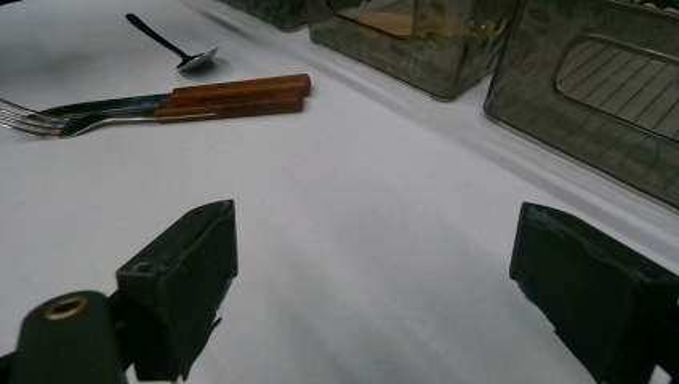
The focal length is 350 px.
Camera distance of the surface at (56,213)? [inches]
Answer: 7.2
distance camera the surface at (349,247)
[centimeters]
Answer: 15.9
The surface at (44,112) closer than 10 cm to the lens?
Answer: no
